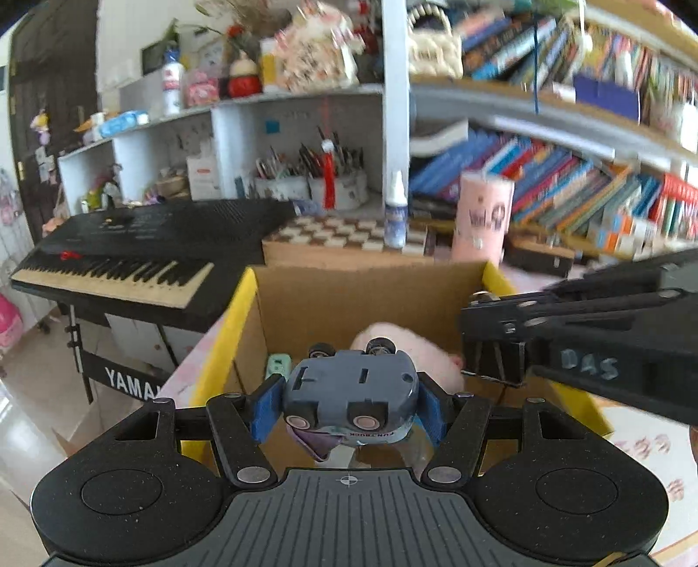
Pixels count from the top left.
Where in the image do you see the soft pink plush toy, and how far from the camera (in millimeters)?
(419,349), 263 millimeters

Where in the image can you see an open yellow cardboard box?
(227,336)

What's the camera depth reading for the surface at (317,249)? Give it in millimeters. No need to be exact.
In camera coordinates, the surface at (317,249) has a depth of 500 millimeters.

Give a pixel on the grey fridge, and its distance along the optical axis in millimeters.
The camera can't see the grey fridge from here.

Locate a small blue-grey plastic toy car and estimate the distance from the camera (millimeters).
(349,393), 118 millimeters

